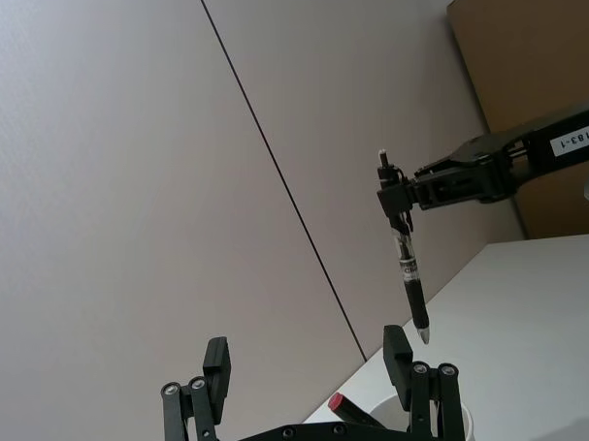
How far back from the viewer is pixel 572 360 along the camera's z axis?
1.448ft

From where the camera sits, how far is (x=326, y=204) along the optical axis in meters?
0.600

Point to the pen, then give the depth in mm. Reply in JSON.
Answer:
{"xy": [409, 282], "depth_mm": 262}

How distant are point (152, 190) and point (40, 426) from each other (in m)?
0.262

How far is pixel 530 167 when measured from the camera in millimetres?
208

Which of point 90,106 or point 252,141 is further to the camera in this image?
point 252,141

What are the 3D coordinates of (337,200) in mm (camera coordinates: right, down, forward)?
(68, -33, 615)

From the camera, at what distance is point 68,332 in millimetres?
385

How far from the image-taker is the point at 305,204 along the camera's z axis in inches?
22.76

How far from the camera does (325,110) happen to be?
627mm

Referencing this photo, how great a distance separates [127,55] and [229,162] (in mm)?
178

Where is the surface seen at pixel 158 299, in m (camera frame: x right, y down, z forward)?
(-0.157, 0.092, 0.439)

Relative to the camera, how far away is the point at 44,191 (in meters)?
0.392

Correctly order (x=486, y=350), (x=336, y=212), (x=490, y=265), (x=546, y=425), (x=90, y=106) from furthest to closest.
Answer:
(x=490, y=265)
(x=336, y=212)
(x=486, y=350)
(x=90, y=106)
(x=546, y=425)

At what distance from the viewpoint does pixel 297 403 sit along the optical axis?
1.703 ft

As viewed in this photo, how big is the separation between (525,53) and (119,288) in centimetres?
83.6

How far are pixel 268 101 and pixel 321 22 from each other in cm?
19.9
